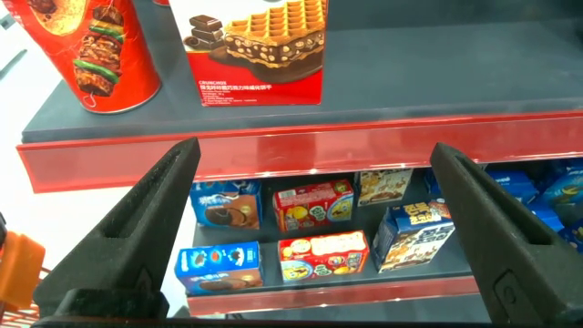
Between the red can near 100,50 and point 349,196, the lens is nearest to the red can near 100,50.
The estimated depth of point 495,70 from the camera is 25.2 cm.
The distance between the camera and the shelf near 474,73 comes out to 24.9 cm.
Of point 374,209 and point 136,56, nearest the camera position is point 136,56.
